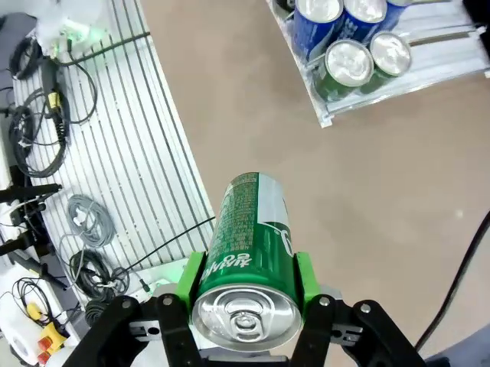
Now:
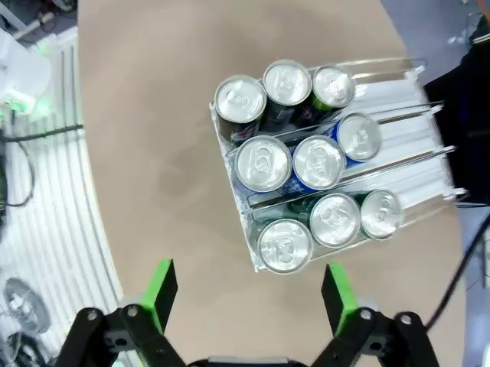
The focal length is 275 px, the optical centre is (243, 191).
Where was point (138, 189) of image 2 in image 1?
[206, 64]
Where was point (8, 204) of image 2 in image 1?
[71, 122]
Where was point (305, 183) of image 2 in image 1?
[358, 17]
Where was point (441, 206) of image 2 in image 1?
[483, 83]
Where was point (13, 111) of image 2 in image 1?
[69, 40]
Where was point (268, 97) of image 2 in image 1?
out of view
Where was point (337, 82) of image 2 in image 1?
out of view
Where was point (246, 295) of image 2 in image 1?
[314, 152]
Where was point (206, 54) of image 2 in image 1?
out of view
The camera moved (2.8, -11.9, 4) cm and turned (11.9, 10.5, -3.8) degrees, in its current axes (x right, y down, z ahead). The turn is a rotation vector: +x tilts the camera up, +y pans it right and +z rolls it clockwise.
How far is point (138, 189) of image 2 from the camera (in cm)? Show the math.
Same point in image 1: (206, 64)
Lens distortion: too large to triangulate
Depth by eye ≈ 37.9 cm
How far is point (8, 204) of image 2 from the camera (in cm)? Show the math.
Same point in image 1: (71, 122)
Lens distortion: too large to triangulate
Depth by eye ≈ 48.1 cm
